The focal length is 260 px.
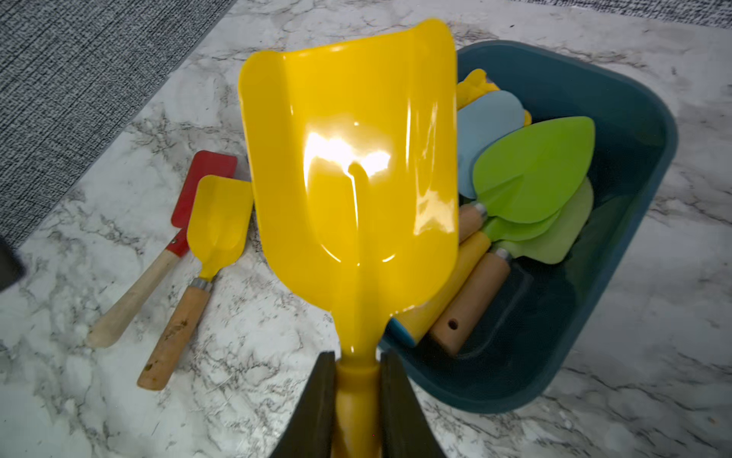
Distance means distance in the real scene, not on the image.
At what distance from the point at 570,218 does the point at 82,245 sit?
1.707 feet

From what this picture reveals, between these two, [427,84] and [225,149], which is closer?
[427,84]

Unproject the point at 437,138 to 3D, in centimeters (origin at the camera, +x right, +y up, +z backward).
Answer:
(2.9, 2.8, -9.3)

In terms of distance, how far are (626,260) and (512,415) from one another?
0.473ft

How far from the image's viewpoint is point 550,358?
0.13m

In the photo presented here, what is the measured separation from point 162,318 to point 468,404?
0.938 feet

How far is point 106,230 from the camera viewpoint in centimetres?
32.0

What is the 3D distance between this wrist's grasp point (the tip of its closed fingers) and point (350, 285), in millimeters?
28

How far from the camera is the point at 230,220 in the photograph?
0.27 meters

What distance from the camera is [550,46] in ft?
0.96

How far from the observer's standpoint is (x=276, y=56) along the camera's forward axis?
3.93 inches

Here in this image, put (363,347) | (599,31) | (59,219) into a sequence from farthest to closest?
(59,219)
(599,31)
(363,347)

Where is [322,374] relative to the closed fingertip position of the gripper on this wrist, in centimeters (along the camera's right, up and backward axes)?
(-1.1, 0.6, 1.5)

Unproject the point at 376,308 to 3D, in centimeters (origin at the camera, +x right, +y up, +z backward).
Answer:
(0.8, -3.1, -10.0)

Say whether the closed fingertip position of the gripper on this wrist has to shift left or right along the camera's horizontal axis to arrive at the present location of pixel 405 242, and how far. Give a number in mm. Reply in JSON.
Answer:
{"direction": "right", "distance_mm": 19}

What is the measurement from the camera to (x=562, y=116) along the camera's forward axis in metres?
0.22

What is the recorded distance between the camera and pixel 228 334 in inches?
9.52

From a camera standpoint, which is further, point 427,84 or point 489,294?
point 489,294

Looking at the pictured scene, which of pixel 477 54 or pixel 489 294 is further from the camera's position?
pixel 477 54

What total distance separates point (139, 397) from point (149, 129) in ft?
1.07

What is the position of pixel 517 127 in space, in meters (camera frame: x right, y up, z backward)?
(0.141, 0.077, -0.223)

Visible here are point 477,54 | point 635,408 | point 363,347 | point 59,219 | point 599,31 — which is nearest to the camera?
point 363,347

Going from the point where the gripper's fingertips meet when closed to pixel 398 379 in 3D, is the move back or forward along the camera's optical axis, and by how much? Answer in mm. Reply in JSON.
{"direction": "back", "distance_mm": 18}

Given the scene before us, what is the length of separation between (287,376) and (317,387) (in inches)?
6.65

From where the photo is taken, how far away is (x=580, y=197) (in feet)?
0.65

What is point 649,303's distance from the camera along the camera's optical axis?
18.9 cm

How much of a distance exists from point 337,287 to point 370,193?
0.04m
